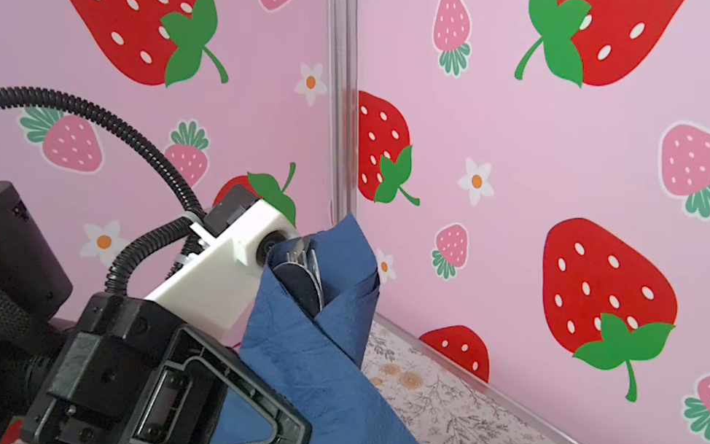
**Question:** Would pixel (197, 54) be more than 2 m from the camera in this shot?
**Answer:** no

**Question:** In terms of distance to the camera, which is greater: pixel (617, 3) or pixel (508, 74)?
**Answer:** pixel (508, 74)

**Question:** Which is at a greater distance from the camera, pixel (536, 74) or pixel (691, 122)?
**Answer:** pixel (536, 74)

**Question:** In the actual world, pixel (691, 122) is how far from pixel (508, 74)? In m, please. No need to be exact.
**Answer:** 0.23 m

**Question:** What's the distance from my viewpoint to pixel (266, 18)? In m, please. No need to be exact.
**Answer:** 0.78 m

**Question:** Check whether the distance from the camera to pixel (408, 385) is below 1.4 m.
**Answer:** yes

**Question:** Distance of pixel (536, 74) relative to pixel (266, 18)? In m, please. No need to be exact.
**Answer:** 0.40 m

